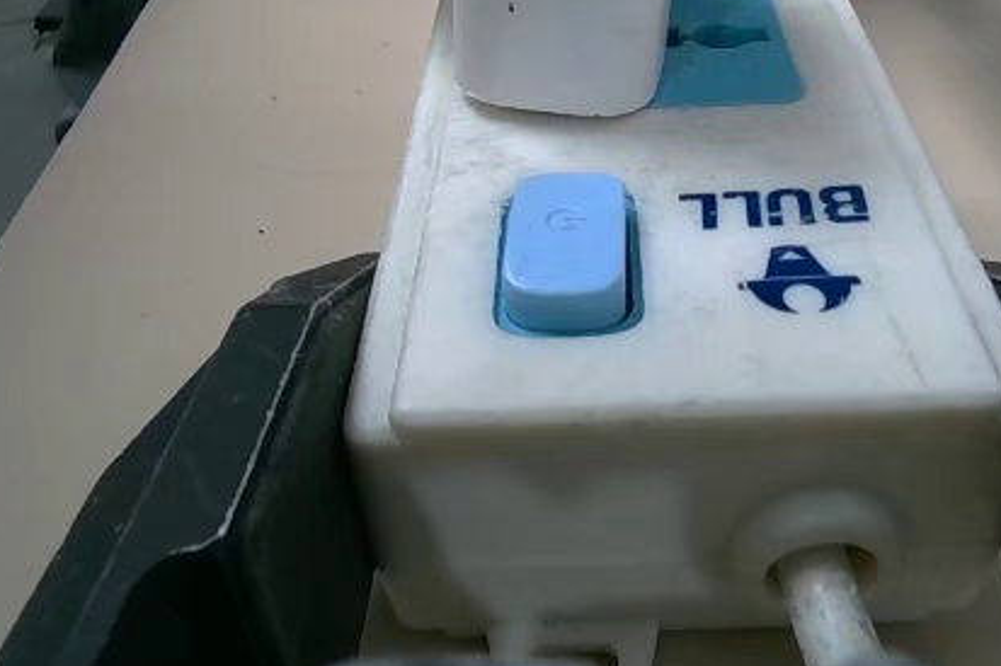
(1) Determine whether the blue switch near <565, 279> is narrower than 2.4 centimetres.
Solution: yep
